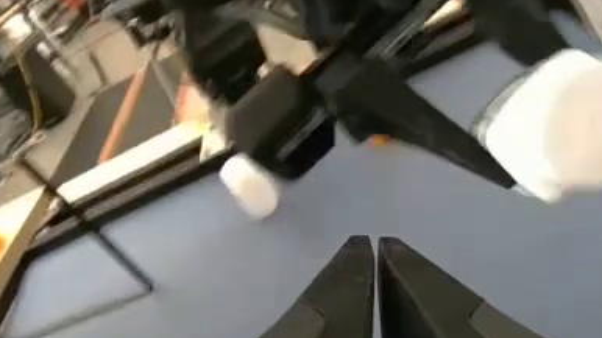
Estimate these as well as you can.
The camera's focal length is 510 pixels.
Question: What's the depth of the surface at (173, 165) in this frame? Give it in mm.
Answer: Approx. 658 mm

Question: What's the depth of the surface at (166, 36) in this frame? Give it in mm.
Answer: Approx. 1147 mm

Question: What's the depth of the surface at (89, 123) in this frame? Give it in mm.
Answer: Approx. 3523 mm

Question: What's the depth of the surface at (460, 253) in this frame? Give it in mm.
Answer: Approx. 365 mm

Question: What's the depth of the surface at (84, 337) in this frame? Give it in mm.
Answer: Approx. 505 mm

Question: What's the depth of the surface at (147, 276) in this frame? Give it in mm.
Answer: Approx. 513 mm

